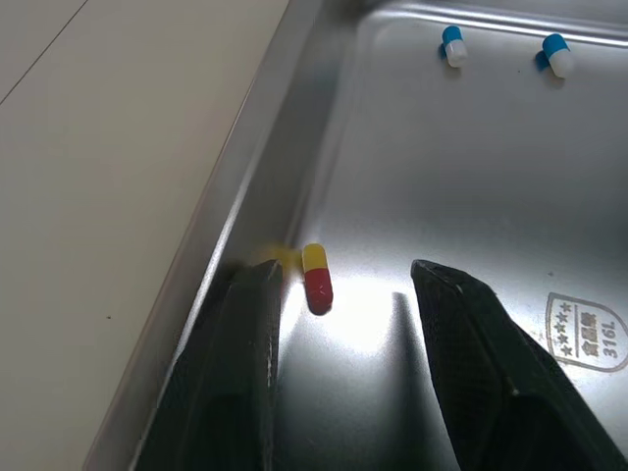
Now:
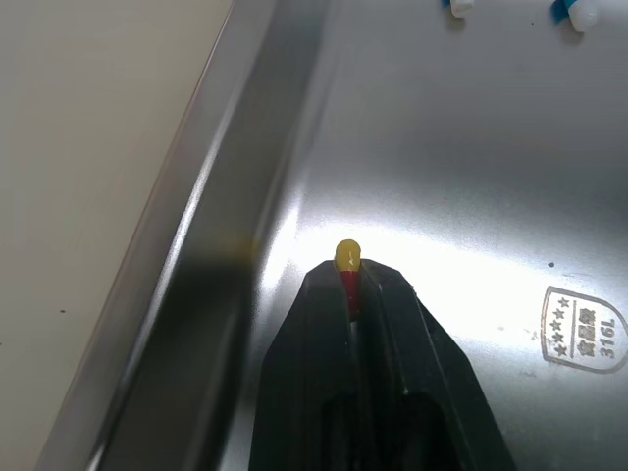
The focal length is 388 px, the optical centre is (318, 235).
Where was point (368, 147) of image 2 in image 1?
[379, 179]
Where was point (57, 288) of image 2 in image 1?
[107, 305]
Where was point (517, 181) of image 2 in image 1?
[515, 204]
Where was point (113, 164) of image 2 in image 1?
[157, 198]
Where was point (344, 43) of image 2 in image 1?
[355, 93]
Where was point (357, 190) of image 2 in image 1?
[371, 216]
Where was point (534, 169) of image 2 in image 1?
[529, 193]
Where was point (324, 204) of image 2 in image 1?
[342, 228]
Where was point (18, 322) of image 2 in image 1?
[73, 334]
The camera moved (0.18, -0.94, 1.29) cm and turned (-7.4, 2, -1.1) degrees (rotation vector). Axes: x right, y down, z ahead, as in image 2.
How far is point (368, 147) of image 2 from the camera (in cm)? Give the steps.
Match in image 1: (379, 179)
Lens distortion: small
Without the rotation = (379, 179) rotated by (7.4, -2, 1.1) degrees = (368, 128)
Disparity in y = 128 − 147 = -19 px
Pixels from centre = 128 − 235 = -107 px
Depth = (focal length × move down − pixels from centre × move ahead) / disparity = (388 × (-0.94) − (-107) × 1.29) / (-19) = (-364.72 − (-138.03)) / (-19) = -226.69 / (-19) = 11.9 cm
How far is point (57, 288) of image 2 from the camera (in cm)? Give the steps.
Match in image 1: (107, 305)
Lens distortion: small
Without the rotation = (107, 305) rotated by (7.4, -2, 1.1) degrees = (91, 251)
Disparity in y = 251 − 288 = -37 px
Pixels from centre = 251 − 235 = 16 px
Depth = (focal length × move down − pixels from centre × move ahead) / disparity = (388 × (-0.94) − 16 × 1.29) / (-37) = (-364.72 − 20.64) / (-37) = -385.36 / (-37) = 10.4 cm
